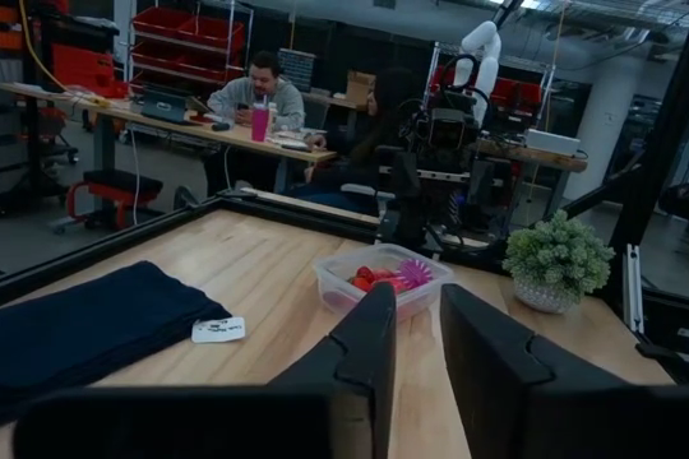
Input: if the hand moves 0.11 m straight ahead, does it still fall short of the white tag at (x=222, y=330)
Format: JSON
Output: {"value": true}
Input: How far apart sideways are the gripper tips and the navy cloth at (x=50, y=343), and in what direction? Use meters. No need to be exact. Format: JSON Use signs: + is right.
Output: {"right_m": -0.29}
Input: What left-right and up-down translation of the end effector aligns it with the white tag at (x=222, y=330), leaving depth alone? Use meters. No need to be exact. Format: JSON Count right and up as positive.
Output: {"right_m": -0.17, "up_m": -0.18}
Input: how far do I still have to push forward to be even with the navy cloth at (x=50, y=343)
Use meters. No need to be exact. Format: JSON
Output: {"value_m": 0.19}
